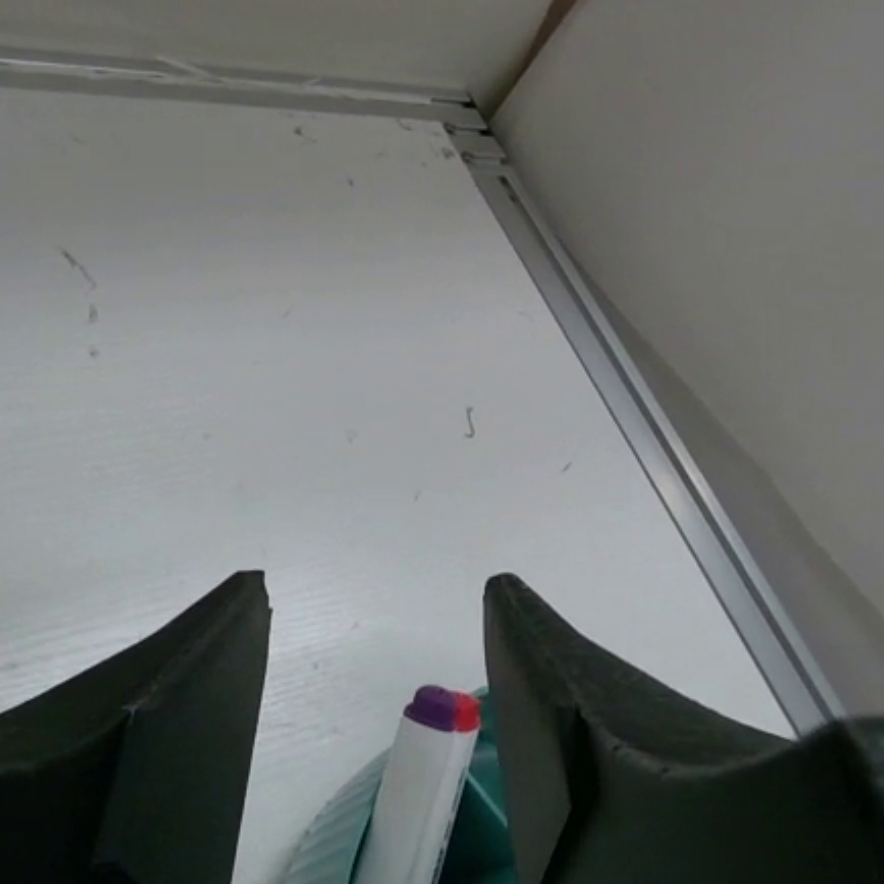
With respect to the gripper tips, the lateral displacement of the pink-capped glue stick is 0.4cm right.
